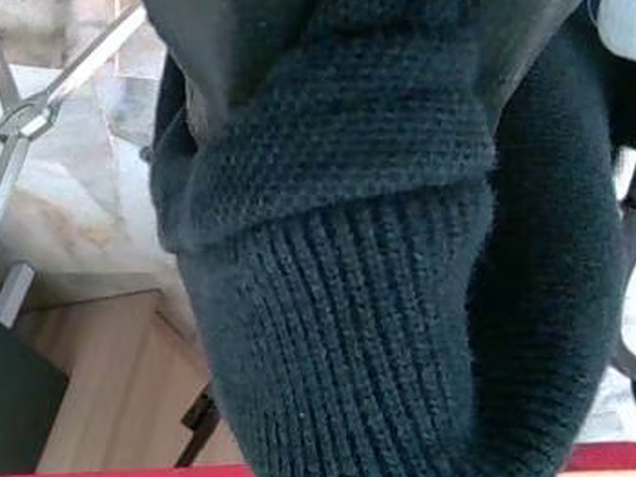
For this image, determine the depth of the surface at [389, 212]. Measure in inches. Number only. 2.2
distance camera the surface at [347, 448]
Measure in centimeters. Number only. 6.0
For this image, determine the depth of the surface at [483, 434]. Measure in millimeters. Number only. 65
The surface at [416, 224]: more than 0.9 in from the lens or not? yes
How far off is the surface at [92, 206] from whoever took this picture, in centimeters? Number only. 132.1
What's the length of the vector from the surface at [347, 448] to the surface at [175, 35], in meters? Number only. 0.042
